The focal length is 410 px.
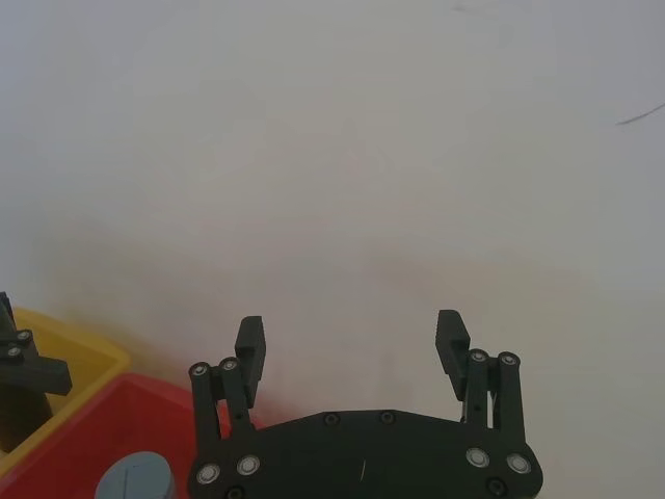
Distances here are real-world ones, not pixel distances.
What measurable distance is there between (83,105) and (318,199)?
0.21 m

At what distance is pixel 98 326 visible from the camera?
0.46 m

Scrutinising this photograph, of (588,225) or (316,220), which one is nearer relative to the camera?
(588,225)

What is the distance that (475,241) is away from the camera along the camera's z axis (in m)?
0.22

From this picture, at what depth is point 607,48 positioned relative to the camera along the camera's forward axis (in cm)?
17.0

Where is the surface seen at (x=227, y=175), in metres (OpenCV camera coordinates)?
(-0.075, -0.052, 0.285)

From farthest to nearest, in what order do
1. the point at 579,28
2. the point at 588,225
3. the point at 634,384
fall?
the point at 634,384, the point at 588,225, the point at 579,28

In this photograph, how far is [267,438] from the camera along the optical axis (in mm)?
108

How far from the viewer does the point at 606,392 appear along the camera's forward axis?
22.8 cm

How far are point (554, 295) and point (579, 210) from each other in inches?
1.90

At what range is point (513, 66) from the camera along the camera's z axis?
7.33 inches

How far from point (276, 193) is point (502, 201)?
0.14 m

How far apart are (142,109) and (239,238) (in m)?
0.12

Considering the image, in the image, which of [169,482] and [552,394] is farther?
[169,482]

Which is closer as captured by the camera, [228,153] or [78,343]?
[228,153]

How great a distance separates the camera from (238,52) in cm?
24.3

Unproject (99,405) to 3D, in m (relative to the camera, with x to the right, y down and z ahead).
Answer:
(-0.204, 0.136, 0.351)

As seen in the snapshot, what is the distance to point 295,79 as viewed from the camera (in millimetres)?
234

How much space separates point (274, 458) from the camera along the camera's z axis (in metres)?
0.10

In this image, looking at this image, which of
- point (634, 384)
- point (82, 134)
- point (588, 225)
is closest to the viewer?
point (588, 225)

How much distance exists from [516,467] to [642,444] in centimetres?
20.2

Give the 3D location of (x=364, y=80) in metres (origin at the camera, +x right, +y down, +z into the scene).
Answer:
(0.016, -0.090, 0.218)

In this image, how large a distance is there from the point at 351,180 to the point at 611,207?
0.13 metres
